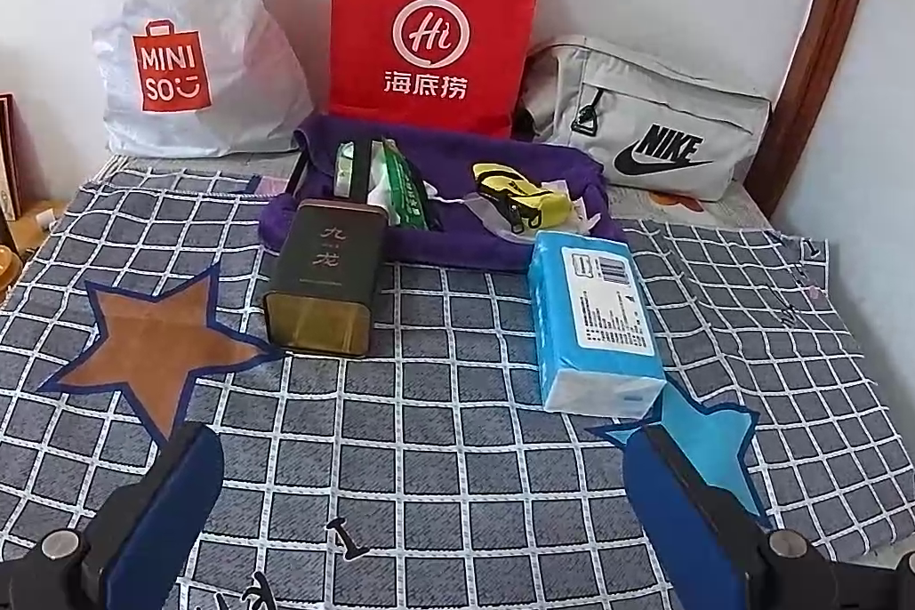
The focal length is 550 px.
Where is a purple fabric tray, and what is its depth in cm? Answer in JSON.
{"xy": [449, 150], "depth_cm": 64.4}
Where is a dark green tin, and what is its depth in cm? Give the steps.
Pixel: (326, 278)
Endpoints: (273, 269), (376, 286)
Span in pixels = √((376 - 273)² + (286 - 269)²) = 104 px
Physical span ≈ 7.8 cm
Distance = focal length × physical span / span in pixels = 550 × 7.8 / 104 = 41.2 cm
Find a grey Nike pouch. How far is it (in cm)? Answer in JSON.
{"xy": [655, 127], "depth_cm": 62.3}
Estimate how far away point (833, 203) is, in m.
0.669
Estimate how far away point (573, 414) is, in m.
0.406
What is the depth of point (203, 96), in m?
0.517
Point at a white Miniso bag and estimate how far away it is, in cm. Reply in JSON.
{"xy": [188, 38], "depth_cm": 46.8}
